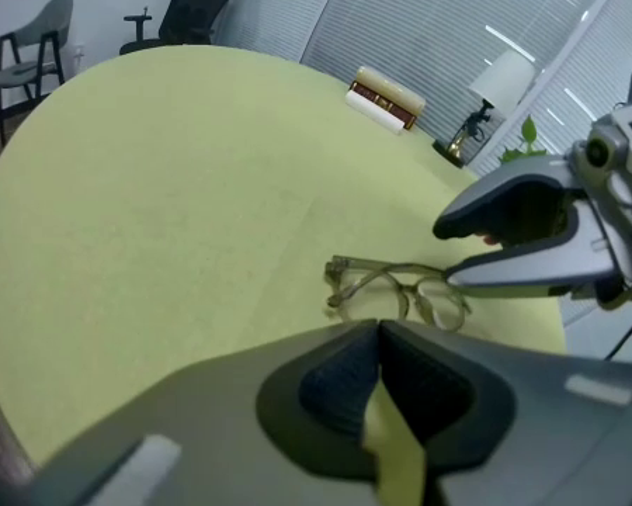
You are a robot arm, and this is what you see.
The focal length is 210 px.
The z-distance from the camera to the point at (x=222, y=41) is 123.4 cm.
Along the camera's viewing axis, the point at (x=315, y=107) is 34.1 cm out.
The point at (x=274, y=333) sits 12.4 cm from the camera.
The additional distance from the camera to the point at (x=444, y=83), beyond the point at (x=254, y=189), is 39.3 cm.
